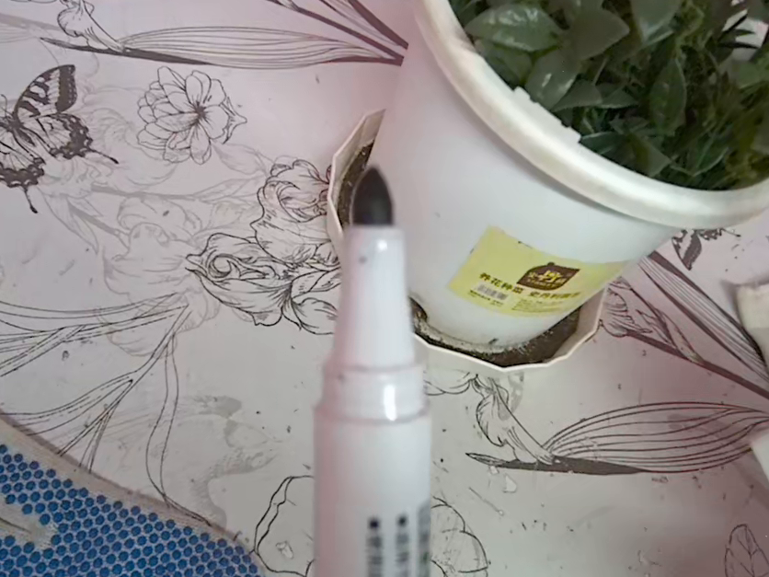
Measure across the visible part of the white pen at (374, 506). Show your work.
True size ≈ 1.2 cm
Opposite edges: (315, 506), (429, 507)
Size in the image = √((429 - 315)² + (507 - 506)²) = 114 px
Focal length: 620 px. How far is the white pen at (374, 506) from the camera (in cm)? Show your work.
Depth = focal length × true size / size in the image = 620 × 1.2 / 114 = 6.5 cm
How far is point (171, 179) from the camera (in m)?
0.316
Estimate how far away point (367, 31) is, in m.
0.418
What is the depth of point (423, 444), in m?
0.066
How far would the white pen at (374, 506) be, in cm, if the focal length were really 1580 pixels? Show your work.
Depth = focal length × true size / size in the image = 1580 × 1.2 / 114 = 16.6 cm
